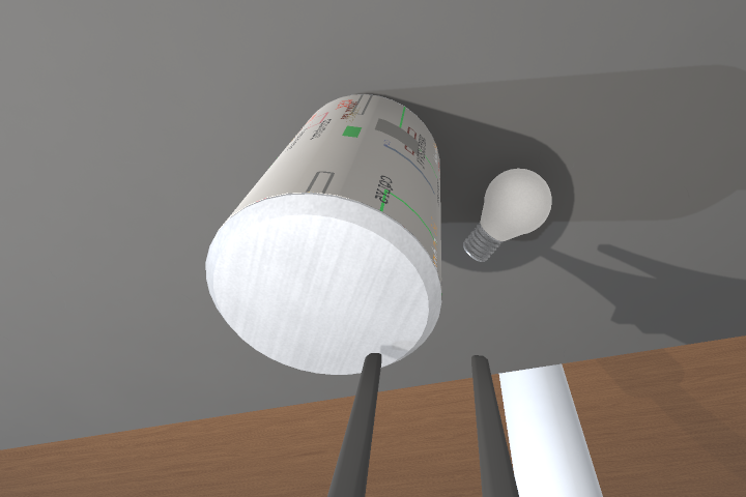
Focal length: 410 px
How much farther forward along the gripper's pointing direction is the bulb located at (509, 211) than the fingertips? (in m)
0.083 metres
gripper to the bulb located at (509, 211): go left or go right?
right
The can located at (337, 242): nearer than 0.02 metres to the end effector's fingertips? Reply YES or NO.
NO
In this picture, how far from the camera is the spot at (397, 40)? (in m)
0.183 metres
Along the approach axis only, how far from the fingertips to the spot at (703, 174)? (in m)
0.114 metres
